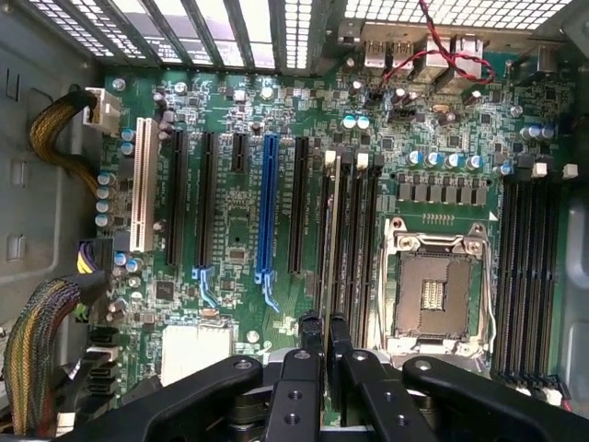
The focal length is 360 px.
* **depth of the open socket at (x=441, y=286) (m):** 0.248
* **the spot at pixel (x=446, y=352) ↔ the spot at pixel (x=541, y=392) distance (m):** 0.064
